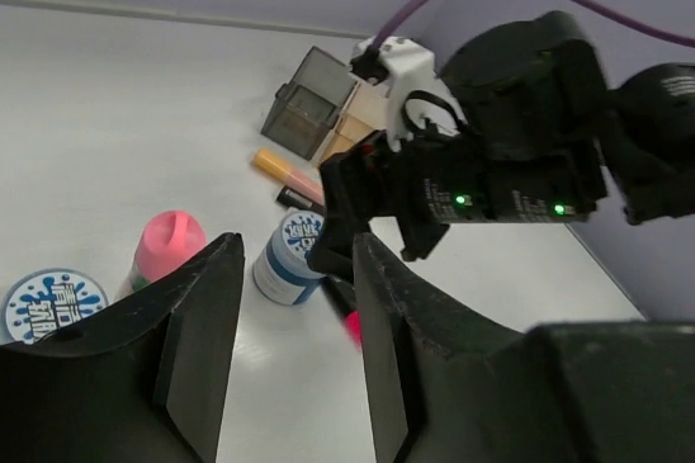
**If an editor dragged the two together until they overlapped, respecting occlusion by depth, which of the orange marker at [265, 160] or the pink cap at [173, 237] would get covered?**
the orange marker

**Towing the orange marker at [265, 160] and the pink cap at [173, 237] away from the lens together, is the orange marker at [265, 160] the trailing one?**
no

